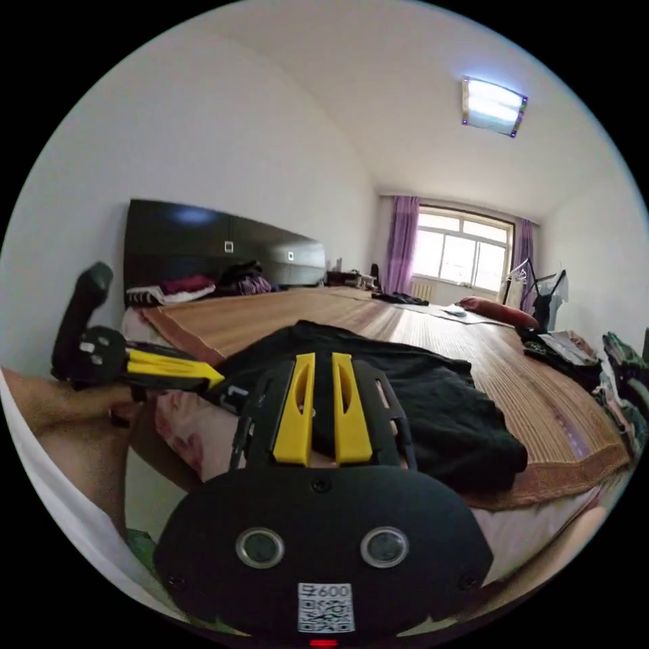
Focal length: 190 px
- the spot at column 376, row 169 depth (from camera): 3.2 metres.
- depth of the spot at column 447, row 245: 4.1 metres.
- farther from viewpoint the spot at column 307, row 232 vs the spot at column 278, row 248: The spot at column 307, row 232.
